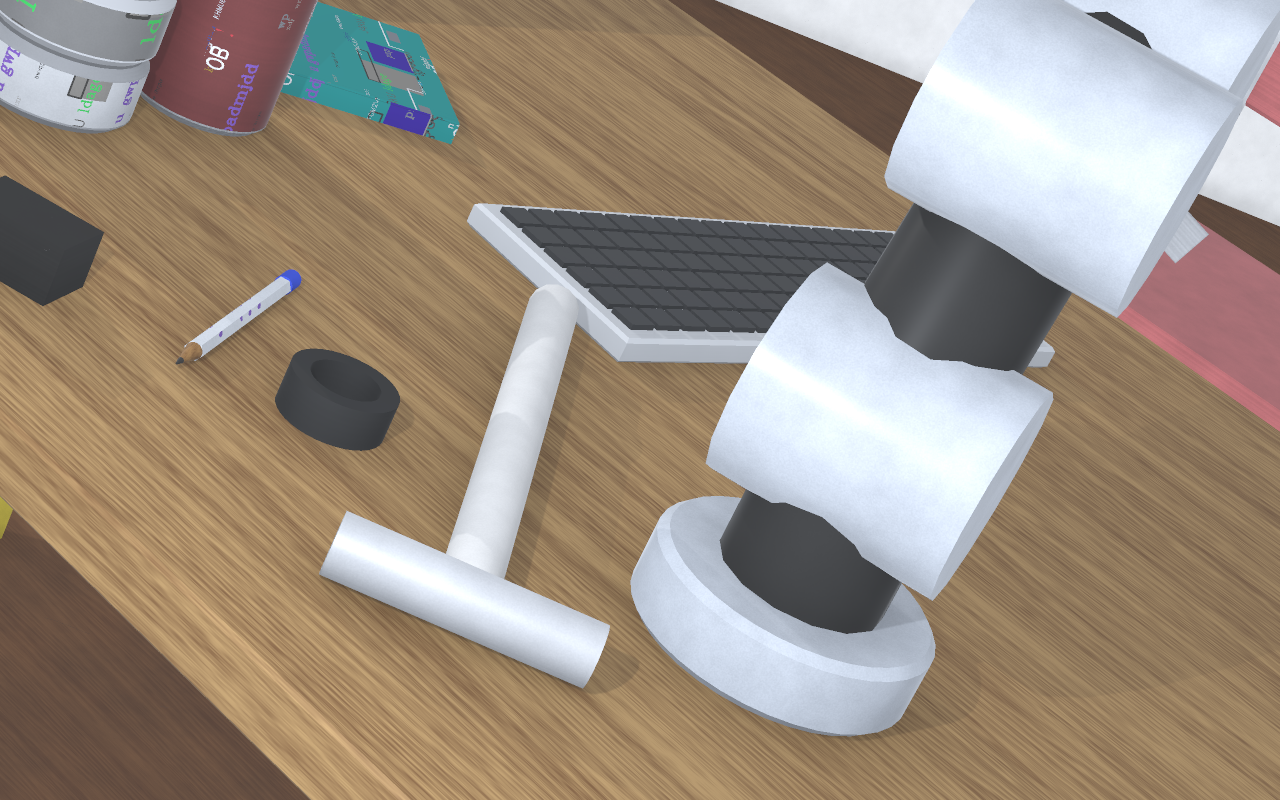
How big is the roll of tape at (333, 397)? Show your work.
Physical size ≈ 4.8 cm
Edges: (284, 376), (390, 422)
Size in the image = √((390 - 284)² + (422 - 376)²) = 116 px
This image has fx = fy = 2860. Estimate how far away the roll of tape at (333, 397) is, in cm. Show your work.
Distance = focal length × physical size / size in the image = 2860 × 4.8 / 116 = 118.3 cm
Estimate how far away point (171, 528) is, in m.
1.074
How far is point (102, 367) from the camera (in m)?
1.162
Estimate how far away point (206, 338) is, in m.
1.205
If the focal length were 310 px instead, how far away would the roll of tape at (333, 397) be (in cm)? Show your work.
Distance = focal length × physical size / size in the image = 310 × 4.8 / 116 = 12.8 cm
